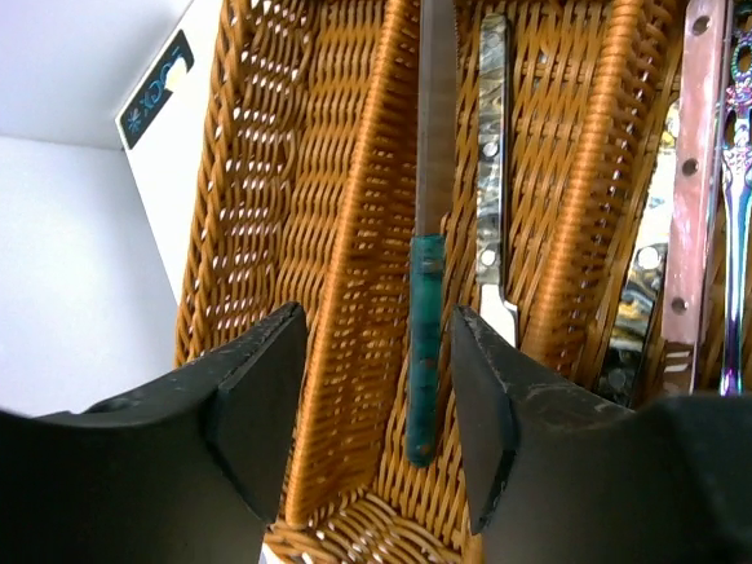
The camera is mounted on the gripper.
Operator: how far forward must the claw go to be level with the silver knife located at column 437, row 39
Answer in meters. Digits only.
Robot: 0.104
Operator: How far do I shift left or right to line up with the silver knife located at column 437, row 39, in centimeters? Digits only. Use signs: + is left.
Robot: -2.1
